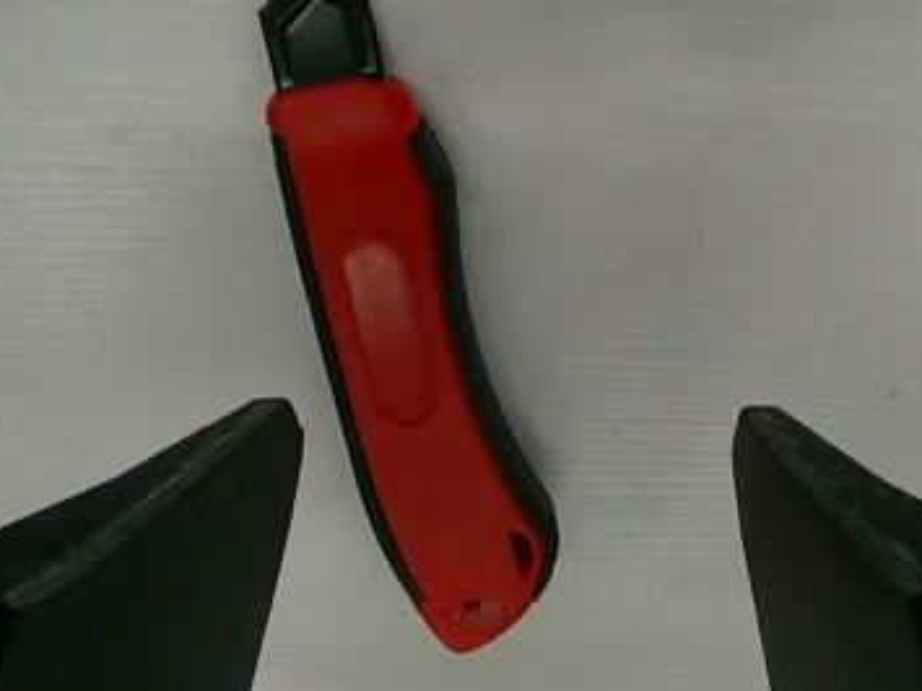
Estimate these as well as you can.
Input: Distance from the jaw tips to the folding knife @ (403, 364) along the approach axis?
Output: 37 millimeters
Input: Could you tell me how far to the left or right the folding knife @ (403, 364) is from the fingers?
Output: 24 millimeters to the left
